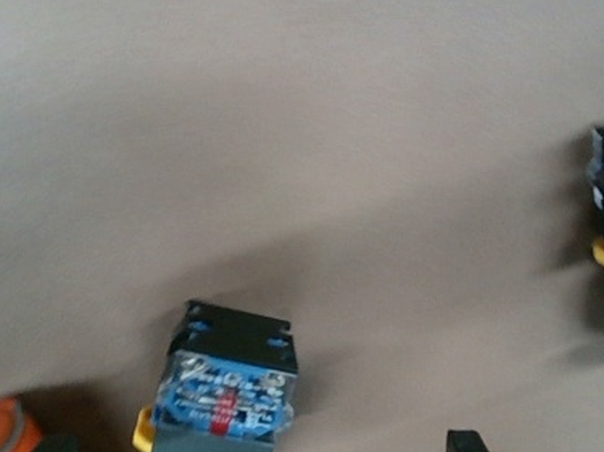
How far from the camera would you say the spot at (472, 336) is?
Answer:
Approx. 20.0 cm.
The spot at (63, 132) or the spot at (554, 314), farther from camera?
Answer:
The spot at (554, 314).
In this picture, how far from the camera is the spot at (55, 328)?
Answer:
Approx. 18.8 cm.
Please tell me the depth of the spot at (382, 216) as seen from the camera.
Answer:
Approx. 18.3 cm.
